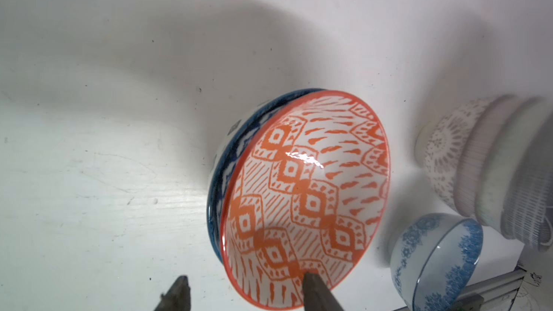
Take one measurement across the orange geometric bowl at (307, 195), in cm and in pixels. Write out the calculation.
True size ≈ 11.5 cm
Edges: (263, 308), (346, 93)
Apparent size = √((346 − 263)² + (308 − 93)²) = 230 px
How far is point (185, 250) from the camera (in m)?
0.192
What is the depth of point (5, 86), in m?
0.125
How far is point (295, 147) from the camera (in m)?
0.179
